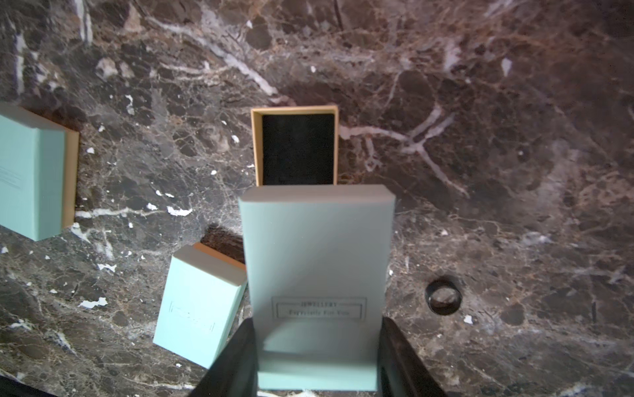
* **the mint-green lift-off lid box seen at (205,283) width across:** 5 cm
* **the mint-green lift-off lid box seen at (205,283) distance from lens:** 15 cm
